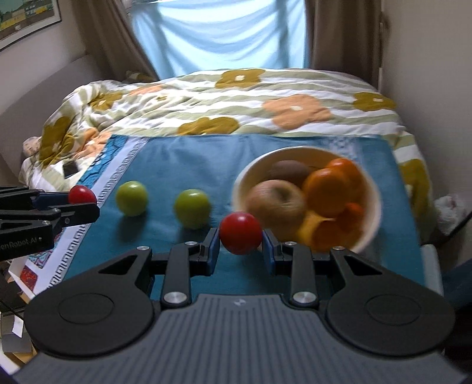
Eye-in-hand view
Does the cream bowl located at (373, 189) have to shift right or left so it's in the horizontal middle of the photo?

Left.

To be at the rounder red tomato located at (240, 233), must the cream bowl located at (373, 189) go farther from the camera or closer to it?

Closer.

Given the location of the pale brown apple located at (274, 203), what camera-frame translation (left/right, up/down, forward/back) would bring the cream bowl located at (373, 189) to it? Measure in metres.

0.152 m left, then 0.012 m down, then 0.040 m back.

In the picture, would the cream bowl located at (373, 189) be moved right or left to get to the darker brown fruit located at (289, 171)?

Left.

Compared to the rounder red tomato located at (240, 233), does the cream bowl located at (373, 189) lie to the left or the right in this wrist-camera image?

Right.

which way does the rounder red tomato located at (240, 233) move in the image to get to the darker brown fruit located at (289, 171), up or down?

Up.

